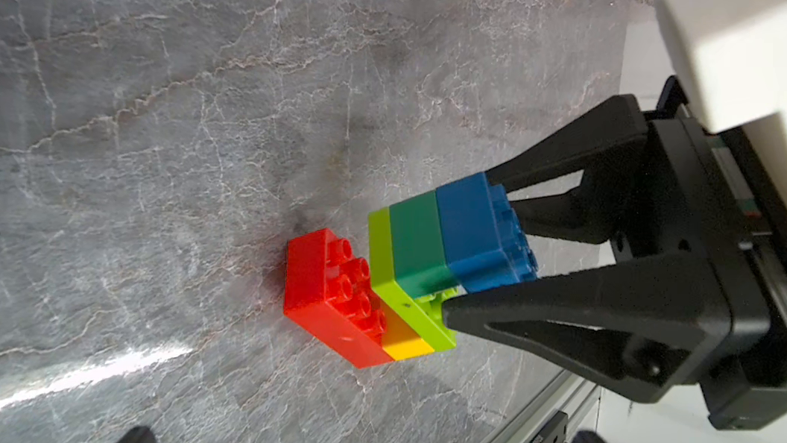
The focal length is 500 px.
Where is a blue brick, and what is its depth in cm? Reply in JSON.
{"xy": [485, 244], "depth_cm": 17.1}
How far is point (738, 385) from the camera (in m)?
0.15
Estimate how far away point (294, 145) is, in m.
0.21
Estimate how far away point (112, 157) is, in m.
0.15
